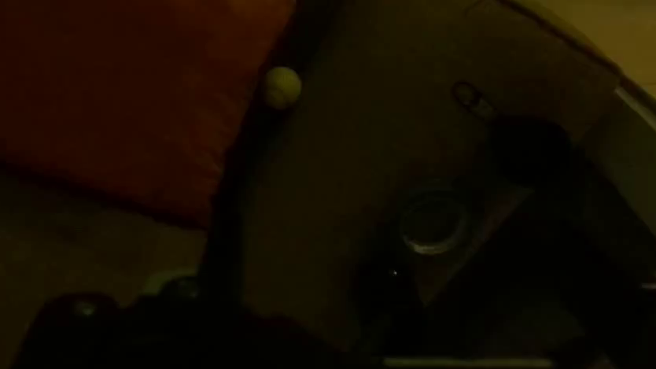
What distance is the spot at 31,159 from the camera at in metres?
About 0.752 metres
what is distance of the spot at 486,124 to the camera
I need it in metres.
About 0.675 metres
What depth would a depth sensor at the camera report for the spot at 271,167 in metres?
About 0.856 metres
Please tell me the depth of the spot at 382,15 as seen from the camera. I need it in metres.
About 0.733 metres
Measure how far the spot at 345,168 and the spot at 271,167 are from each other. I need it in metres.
About 0.156 metres
